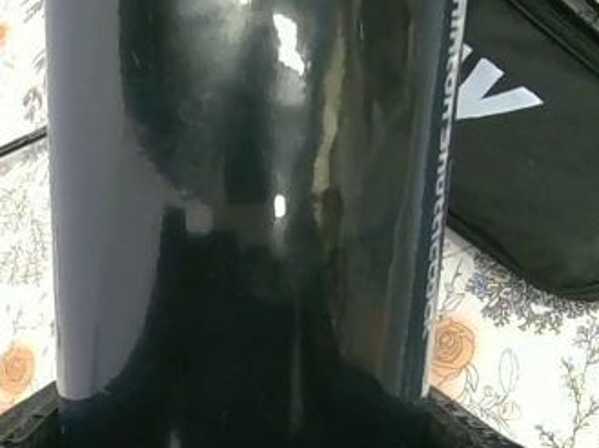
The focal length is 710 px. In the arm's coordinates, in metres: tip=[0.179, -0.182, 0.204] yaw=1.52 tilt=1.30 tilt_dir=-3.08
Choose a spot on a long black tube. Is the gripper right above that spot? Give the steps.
Long black tube: pixel (253, 20)
Going straight down, the gripper lands at: (241, 401)
Offset right in the image ≈ 0.031 m
Offset up in the image ≈ 0.026 m
Image right, in the arm's axes = (cos(yaw), sin(yaw)) = (cos(1.52), sin(1.52)) = (0.051, 0.999)
Image up, in the arm's axes = (-sin(yaw), cos(yaw)) = (-0.999, 0.051)
Move = offset right × image right + offset up × image up = 0.031 × (0.051, 0.999) + 0.026 × (-0.999, 0.051) = (-0.024, 0.032) m
Goal = tip + move = (0.179, -0.182) + (-0.024, 0.032) = (0.155, -0.150) m
Length of the move = √((-0.024)² + 0.032²) = 0.040 m
Lined up (within 0.02 m)? 0.040 ≥ 0.02, so no
